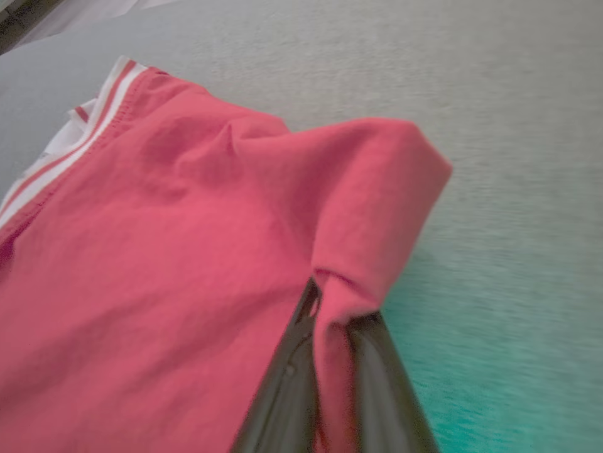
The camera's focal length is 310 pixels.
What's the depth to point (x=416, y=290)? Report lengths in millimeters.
Roughly 114 mm
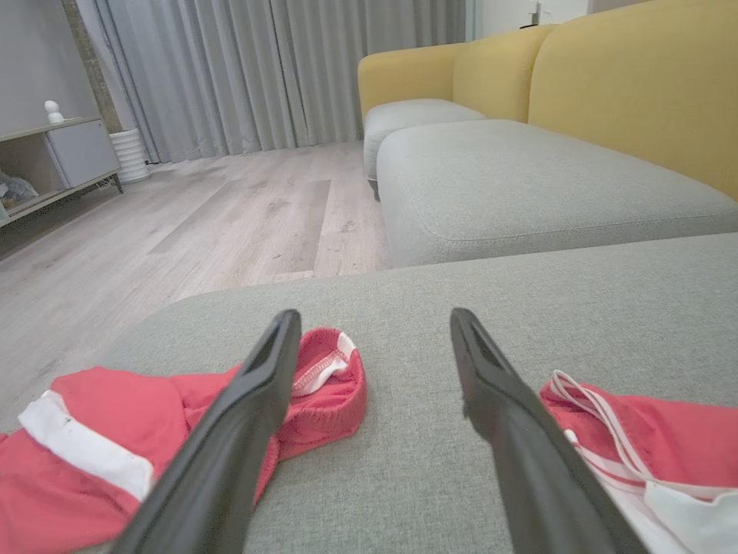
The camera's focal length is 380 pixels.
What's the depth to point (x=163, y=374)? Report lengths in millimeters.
Roughly 308 mm
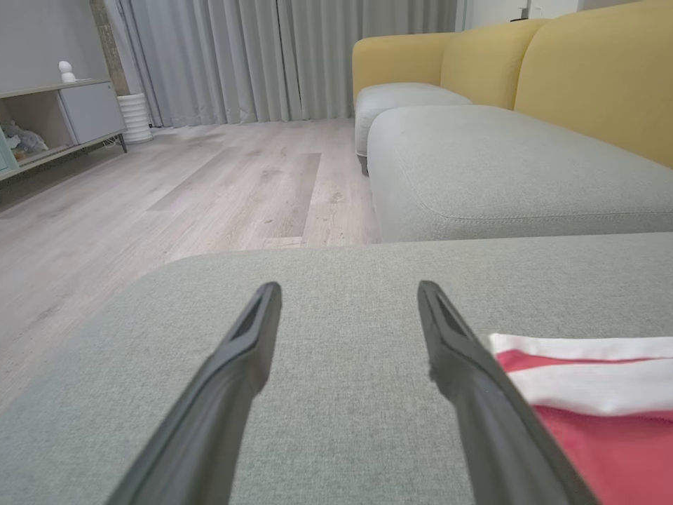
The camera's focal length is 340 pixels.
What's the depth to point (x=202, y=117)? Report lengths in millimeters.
Roughly 3453 mm
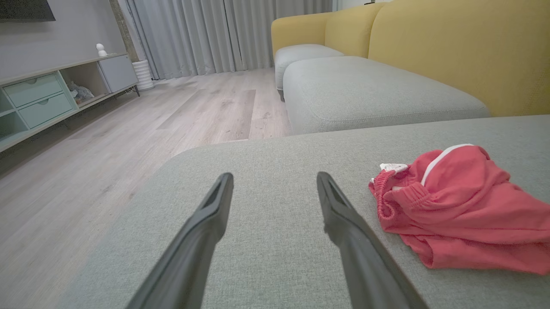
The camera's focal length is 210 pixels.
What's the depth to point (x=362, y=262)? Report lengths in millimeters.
Roughly 63 mm
